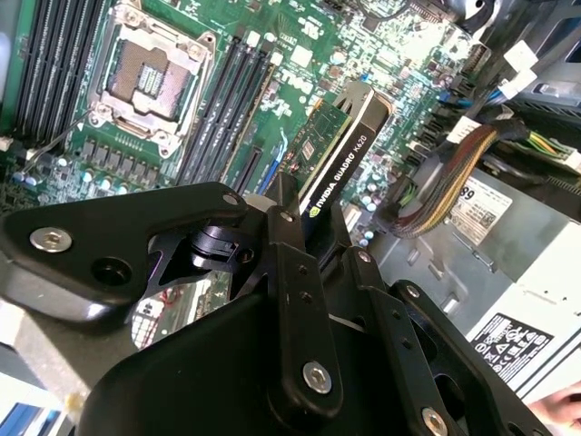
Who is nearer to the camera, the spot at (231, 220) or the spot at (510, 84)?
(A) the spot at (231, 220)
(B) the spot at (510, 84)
A
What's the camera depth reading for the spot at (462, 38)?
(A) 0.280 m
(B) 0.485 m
A
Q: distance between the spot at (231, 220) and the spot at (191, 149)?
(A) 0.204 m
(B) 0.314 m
A
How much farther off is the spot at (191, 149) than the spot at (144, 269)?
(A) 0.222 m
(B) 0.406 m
A
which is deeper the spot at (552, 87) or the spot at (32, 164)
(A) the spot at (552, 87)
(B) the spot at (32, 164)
B
